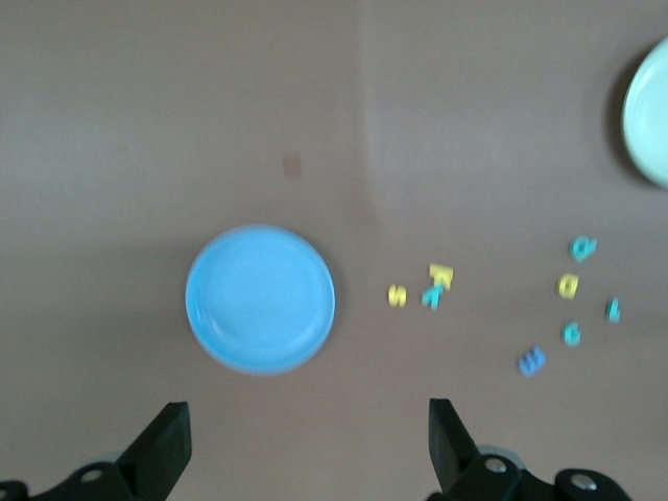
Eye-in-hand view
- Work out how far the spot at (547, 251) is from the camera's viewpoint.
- 56.4cm.
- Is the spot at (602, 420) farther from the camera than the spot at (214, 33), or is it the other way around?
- The spot at (602, 420).
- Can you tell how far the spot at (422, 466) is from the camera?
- 61.0cm.
